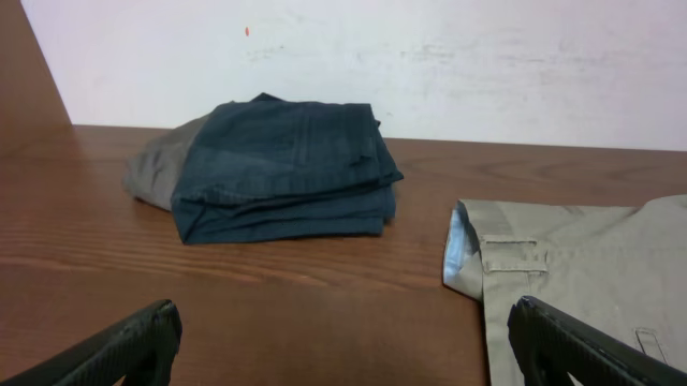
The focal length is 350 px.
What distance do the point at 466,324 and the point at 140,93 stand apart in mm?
615

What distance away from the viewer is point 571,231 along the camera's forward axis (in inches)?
13.91

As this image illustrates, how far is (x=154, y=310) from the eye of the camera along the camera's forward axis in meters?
0.08

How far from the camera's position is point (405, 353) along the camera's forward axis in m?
0.27

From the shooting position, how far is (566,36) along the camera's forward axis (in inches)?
20.20

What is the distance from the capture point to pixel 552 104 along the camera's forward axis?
0.56 metres

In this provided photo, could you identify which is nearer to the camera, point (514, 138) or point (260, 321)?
point (260, 321)

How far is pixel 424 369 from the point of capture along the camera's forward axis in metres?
0.25

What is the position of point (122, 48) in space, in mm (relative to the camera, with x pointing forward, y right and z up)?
(555, -360, 234)

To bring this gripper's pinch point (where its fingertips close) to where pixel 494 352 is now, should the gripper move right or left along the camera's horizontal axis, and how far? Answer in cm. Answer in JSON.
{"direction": "right", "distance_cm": 11.2}

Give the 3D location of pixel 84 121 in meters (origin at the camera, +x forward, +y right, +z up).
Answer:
(0.627, -0.477, 0.132)

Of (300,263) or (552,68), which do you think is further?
(552,68)

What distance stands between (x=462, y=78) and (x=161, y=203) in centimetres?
46.5

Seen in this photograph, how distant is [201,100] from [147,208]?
252 millimetres

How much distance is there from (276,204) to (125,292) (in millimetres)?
157

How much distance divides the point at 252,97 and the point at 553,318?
1.897ft

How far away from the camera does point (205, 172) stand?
0.38 metres

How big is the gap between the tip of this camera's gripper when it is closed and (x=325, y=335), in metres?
0.20

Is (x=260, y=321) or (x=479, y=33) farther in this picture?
(x=479, y=33)

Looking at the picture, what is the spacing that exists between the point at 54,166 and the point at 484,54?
2.158 ft

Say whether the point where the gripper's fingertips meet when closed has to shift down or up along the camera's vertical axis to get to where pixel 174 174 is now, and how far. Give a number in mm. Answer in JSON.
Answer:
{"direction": "up", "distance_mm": 56}

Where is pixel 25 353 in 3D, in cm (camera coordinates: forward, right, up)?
(25.5, -23.7, -11.8)

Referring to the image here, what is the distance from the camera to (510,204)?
15.24 inches

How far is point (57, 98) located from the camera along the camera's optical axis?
0.60 meters

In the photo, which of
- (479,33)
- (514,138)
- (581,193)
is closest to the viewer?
(581,193)

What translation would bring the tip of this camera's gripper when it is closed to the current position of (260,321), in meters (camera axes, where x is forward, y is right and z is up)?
(0.191, -0.070, -0.071)

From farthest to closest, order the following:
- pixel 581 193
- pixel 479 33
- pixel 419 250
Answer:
1. pixel 479 33
2. pixel 581 193
3. pixel 419 250
